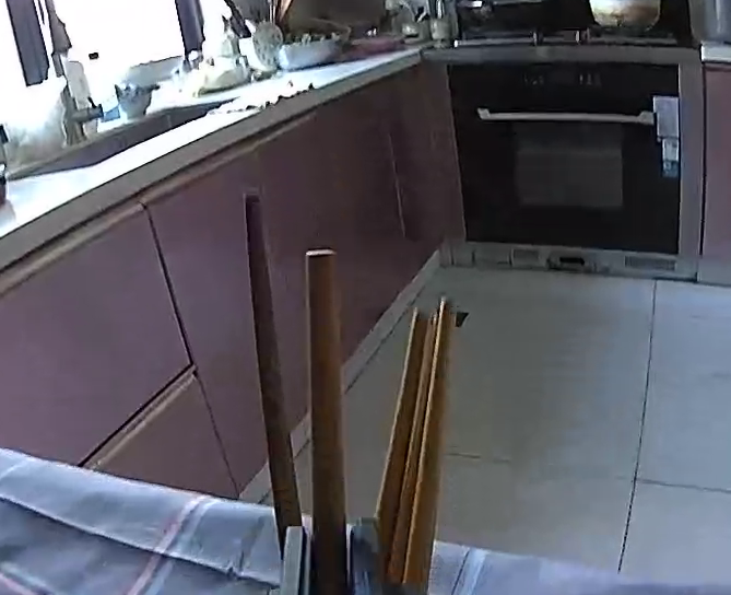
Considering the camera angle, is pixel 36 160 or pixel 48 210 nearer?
pixel 48 210

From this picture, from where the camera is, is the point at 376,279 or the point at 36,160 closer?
the point at 36,160

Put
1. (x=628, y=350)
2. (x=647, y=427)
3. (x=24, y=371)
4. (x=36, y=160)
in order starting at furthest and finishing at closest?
(x=628, y=350) → (x=647, y=427) → (x=36, y=160) → (x=24, y=371)

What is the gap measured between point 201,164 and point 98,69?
0.618 meters

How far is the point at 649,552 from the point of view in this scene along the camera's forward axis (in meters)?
1.153

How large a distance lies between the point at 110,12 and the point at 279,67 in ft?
1.859

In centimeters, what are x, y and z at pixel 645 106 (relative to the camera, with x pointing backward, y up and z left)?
(-191.1, 61.1, -87.0)

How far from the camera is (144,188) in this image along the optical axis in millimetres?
1048

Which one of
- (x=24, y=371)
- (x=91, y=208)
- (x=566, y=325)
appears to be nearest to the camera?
(x=24, y=371)

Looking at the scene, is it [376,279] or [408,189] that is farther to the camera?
[408,189]

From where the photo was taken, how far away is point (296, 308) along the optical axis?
59.86 inches

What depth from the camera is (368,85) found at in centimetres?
182.8

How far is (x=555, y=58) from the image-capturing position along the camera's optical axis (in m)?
1.970

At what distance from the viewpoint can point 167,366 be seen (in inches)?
43.38

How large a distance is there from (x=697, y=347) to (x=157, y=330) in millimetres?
1474

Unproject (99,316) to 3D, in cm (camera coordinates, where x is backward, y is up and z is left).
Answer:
(-95.1, -2.2, 39.6)

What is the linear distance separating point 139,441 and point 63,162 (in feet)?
2.284

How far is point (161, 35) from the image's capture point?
2.048 m

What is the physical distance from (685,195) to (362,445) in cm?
131.7

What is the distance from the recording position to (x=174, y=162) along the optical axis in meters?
1.098

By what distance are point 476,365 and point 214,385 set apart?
84.6 centimetres

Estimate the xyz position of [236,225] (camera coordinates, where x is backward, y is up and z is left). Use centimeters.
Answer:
(-128.7, 14.2, 24.9)

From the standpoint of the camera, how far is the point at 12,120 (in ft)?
4.416
